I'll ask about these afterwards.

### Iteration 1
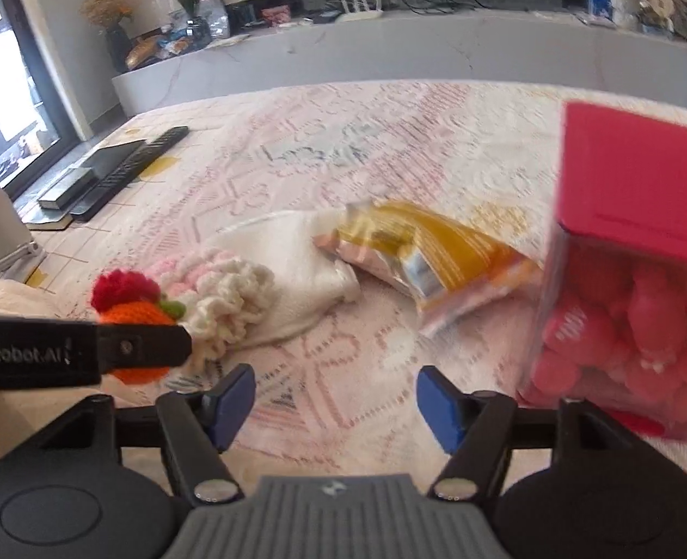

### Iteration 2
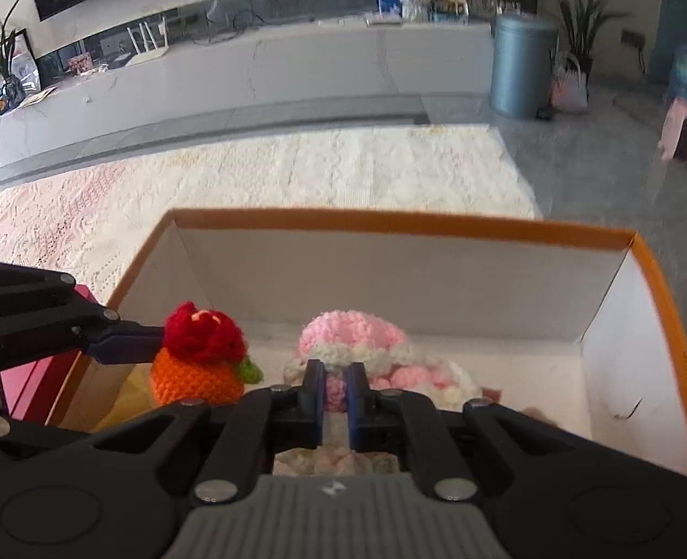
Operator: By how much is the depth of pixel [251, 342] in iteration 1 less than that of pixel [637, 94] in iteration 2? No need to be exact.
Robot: 1.30m
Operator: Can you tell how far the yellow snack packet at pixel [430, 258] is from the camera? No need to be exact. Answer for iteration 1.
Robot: 0.22m
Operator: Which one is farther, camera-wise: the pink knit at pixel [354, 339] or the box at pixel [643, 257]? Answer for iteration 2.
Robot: the box
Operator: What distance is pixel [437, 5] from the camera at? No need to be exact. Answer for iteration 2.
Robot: 1.34m
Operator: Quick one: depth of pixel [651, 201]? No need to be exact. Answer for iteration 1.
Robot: 0.11m
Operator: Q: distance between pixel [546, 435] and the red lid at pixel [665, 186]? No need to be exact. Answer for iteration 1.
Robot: 0.11m
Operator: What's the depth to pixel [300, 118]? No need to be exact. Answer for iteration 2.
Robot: 1.45m
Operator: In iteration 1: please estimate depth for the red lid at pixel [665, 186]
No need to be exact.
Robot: 0.11m
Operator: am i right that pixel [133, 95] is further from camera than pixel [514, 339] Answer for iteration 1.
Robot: yes
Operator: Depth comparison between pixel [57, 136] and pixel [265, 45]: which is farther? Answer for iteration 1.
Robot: pixel [57, 136]
